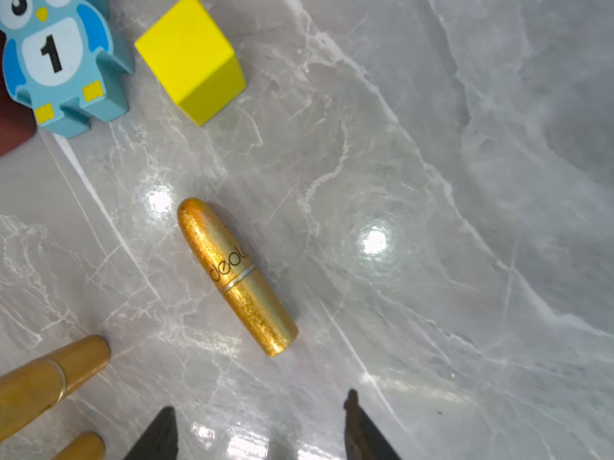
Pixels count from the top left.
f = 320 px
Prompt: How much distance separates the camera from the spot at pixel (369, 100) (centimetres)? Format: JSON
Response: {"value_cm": 15.0}

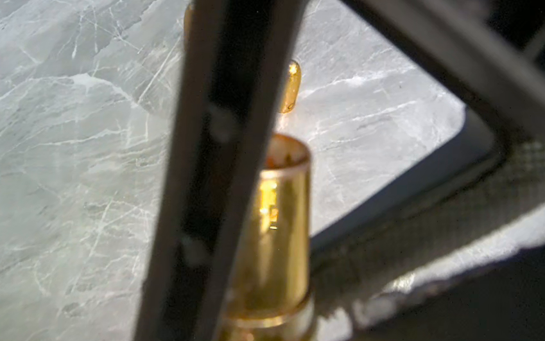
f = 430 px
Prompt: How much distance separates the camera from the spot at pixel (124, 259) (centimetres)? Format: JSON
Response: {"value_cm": 24.8}

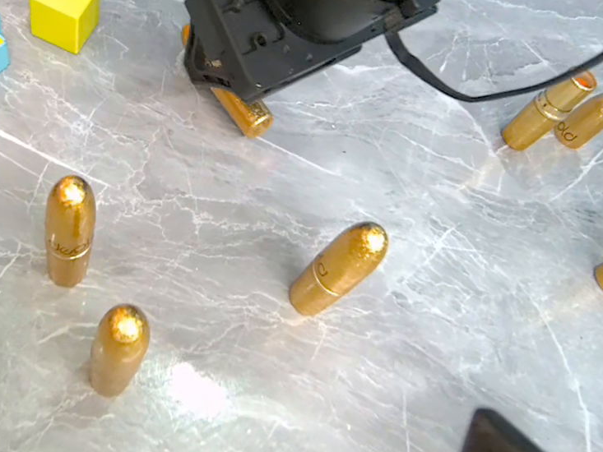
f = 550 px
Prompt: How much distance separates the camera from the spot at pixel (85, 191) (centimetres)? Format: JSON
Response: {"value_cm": 18.8}

